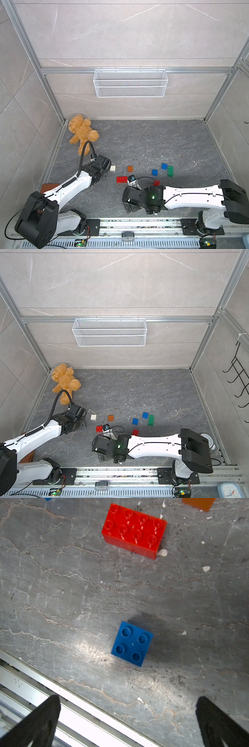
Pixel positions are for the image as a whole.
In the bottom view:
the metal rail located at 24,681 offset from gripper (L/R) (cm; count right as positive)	-14.3
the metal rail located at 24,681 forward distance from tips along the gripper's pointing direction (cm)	7.2
